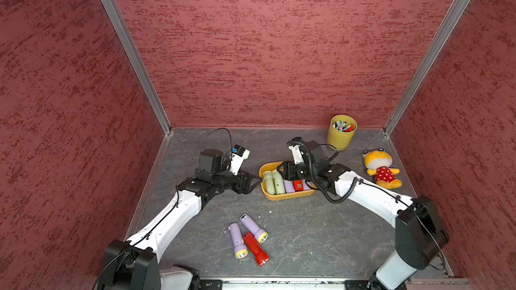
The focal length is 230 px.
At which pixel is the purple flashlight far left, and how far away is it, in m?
(241, 250), 0.807 m
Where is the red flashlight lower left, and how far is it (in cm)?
(262, 257), 80.1 cm
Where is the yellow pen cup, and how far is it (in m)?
(341, 133), 1.036 m
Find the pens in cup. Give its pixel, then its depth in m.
(342, 126), 1.102 m
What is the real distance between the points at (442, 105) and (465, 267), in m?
0.582
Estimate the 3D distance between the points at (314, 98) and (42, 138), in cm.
97.2
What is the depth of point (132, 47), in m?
0.906
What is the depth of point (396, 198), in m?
0.506
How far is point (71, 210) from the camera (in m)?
0.662
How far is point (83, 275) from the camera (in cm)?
71.0
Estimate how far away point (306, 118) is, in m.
1.222
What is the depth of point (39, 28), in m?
0.567
